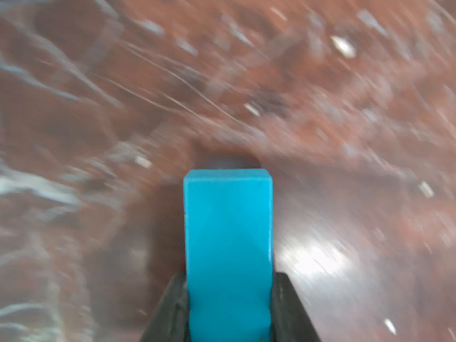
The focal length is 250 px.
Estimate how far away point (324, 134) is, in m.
0.097
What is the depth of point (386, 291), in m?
0.106
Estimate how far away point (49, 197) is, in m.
0.092
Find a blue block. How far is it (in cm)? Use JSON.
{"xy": [226, 197], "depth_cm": 8.0}
